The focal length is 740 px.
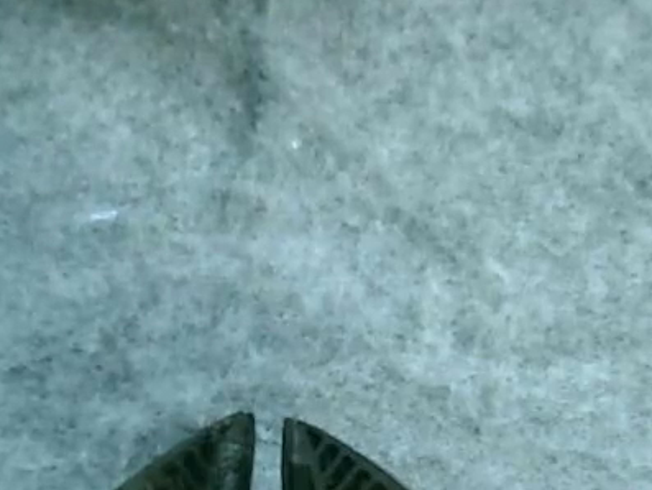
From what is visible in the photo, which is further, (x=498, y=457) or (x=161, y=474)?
(x=498, y=457)

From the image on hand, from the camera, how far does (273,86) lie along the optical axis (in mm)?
143

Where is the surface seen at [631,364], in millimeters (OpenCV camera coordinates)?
(58, 23, 140)

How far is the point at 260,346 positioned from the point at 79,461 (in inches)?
1.45

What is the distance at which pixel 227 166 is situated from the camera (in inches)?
5.47

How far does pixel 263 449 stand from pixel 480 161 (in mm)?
68

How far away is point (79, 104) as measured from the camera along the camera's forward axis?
13.9 cm

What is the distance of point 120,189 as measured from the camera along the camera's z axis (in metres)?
0.14

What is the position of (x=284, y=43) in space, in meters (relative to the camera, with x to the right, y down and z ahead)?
(-0.008, -0.038, 0.145)

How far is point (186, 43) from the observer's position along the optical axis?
5.64 inches

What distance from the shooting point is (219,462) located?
0.11 metres

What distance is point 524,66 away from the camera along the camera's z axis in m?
0.15

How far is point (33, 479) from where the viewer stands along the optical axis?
0.12 meters

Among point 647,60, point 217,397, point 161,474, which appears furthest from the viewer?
point 647,60

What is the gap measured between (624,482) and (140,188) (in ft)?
0.34

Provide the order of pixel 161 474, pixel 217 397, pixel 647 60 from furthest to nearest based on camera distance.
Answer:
pixel 647 60, pixel 217 397, pixel 161 474

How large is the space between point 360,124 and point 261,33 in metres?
0.03

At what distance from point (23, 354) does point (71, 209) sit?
2.7 cm

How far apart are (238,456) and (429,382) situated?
1.64 inches

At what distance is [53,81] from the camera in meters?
0.14

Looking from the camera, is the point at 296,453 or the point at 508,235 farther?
the point at 508,235

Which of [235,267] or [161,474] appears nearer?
[161,474]

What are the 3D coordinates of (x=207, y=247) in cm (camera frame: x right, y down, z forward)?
(-2.2, 0.0, 13.5)
